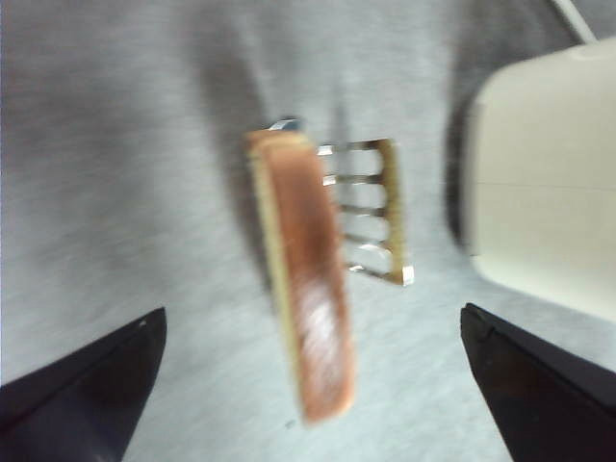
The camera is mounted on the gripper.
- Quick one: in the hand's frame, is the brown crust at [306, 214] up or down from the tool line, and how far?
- The gripper should go 3.1 cm up.
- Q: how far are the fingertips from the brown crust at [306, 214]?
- 3.5 cm from the fingertips.
